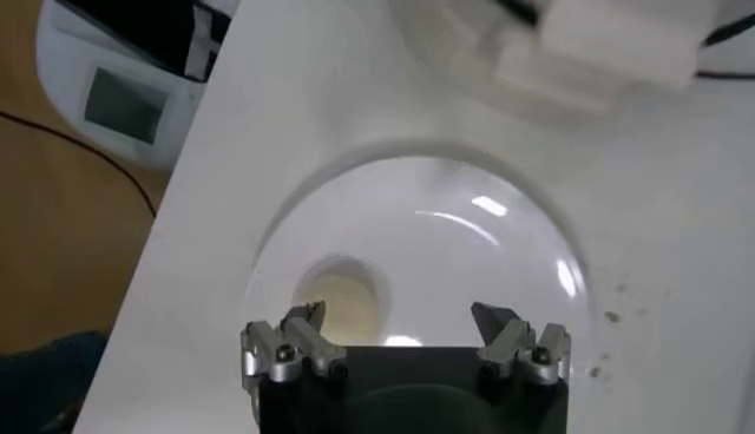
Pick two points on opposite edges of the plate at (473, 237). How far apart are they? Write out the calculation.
True size ≈ 28.9 cm
Edge pixels: (261, 251), (570, 251)
Apparent size = 570 − 261 = 309 px
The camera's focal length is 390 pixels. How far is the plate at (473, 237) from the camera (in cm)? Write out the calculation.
Depth = focal length × true size / apparent size = 390 × 28.9 / 309 = 36.5 cm
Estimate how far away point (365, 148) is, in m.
0.373
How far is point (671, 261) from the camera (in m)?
0.385
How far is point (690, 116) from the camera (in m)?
0.393
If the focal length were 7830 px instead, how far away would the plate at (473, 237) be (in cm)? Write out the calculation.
Depth = focal length × true size / apparent size = 7830 × 28.9 / 309 = 732.3 cm
